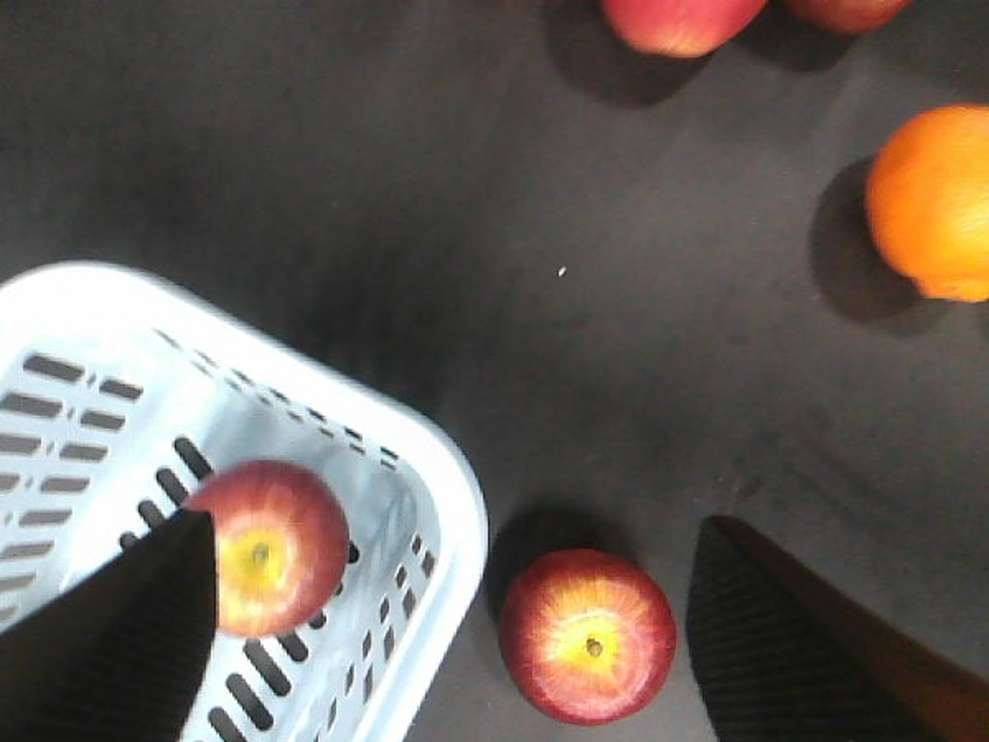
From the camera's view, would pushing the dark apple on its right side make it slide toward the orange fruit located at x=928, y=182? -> No.
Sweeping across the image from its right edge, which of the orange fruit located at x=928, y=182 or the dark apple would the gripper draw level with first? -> The orange fruit.
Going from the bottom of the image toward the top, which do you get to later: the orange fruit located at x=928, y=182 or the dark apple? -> The orange fruit.
